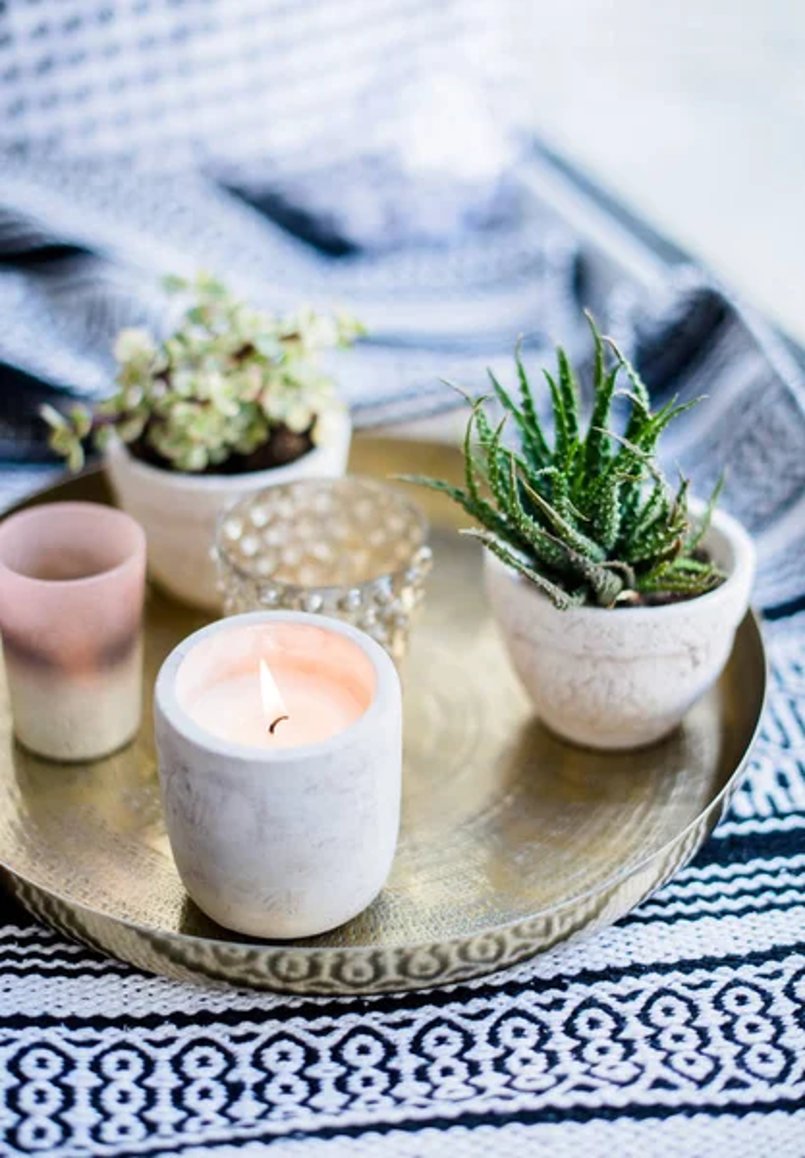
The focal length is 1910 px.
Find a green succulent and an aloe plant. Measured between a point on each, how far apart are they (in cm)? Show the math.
Green succulent: at (211, 383), depth ~ 72.7 cm
Aloe plant: at (583, 489), depth ~ 65.7 cm
Offset across the image ~ 14.2 cm
Depth offset = 72.7 - 65.7 = 7.0 cm
Total distance = sqrt(offset across the image**2 + depth offset**2) = sqrt(14.2**2 + 7.0**2) = 15.8 cm
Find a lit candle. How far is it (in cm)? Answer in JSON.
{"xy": [278, 771], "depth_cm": 55.4}
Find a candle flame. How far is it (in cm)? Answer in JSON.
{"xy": [271, 699], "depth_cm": 60.3}
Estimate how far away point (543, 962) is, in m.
0.618
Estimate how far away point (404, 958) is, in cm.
58.5
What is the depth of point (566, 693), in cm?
66.8
